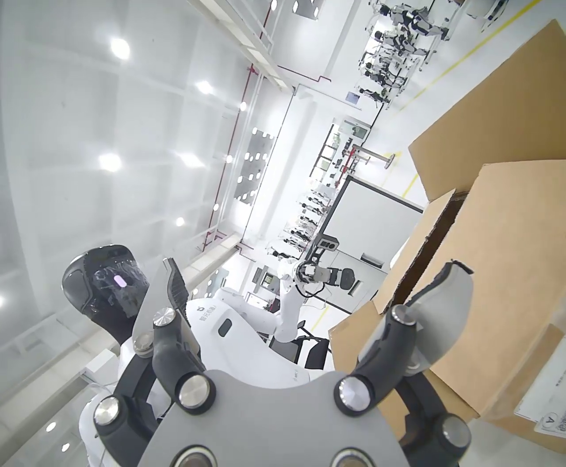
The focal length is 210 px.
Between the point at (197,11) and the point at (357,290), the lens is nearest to the point at (357,290).
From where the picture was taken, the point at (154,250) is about 15.4 ft away.
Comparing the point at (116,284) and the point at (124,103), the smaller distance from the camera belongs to the point at (116,284).
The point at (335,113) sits 16.8 ft from the camera.
